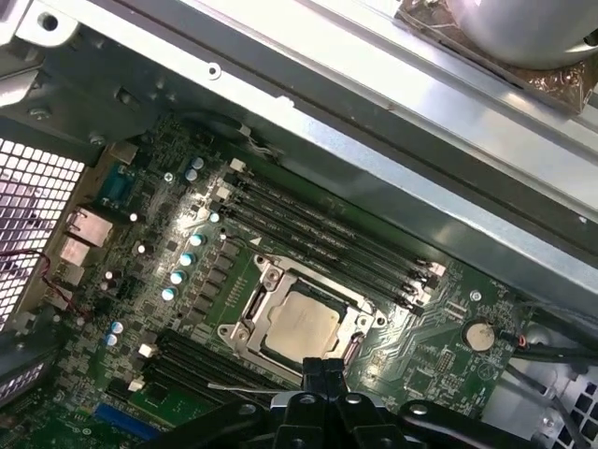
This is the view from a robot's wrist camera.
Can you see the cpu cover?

Yes.

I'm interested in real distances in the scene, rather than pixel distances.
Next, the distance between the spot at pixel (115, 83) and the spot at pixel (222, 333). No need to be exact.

It comes to 7 in.

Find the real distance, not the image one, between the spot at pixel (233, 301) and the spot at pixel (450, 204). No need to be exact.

My estimate is 7 in.

